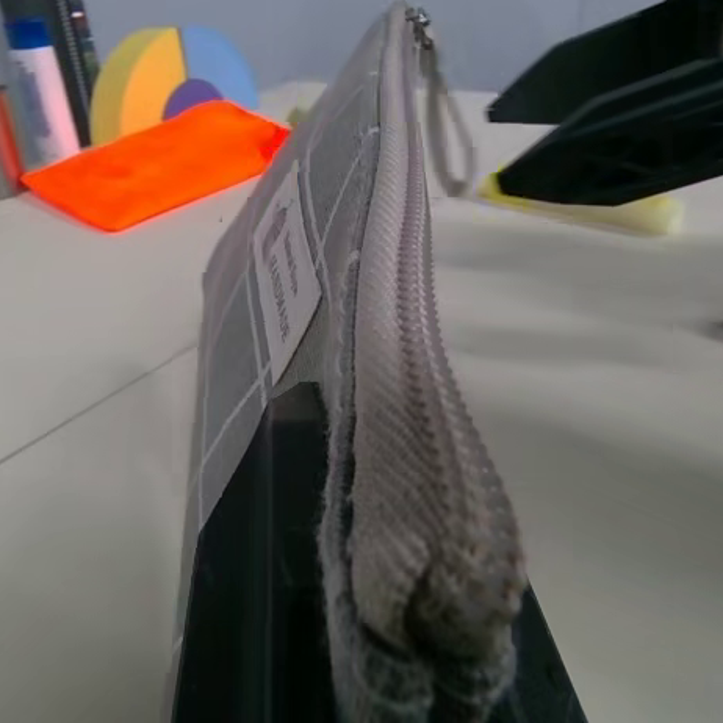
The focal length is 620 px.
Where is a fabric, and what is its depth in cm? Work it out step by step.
Pixel: (218, 144)
Opposite edges: (59, 208), (275, 122)
Size in the image = √((275 − 59)² + (208 − 122)²) = 232 px
True size ≈ 19.7 cm
Distance = focal length × true size ÷ size in the image = 620 × 19.7 ÷ 232 = 52.6 cm
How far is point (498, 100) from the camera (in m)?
0.242
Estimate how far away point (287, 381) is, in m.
0.111
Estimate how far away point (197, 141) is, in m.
0.518
